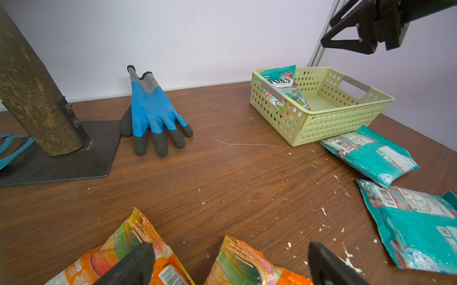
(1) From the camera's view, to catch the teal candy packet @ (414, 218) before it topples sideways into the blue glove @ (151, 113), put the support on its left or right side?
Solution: Left.
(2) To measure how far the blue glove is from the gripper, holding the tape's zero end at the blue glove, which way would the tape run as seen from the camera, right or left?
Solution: Right.
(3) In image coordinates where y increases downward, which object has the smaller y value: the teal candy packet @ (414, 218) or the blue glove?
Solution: The blue glove.
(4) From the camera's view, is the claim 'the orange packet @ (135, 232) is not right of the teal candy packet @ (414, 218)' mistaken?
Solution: No.
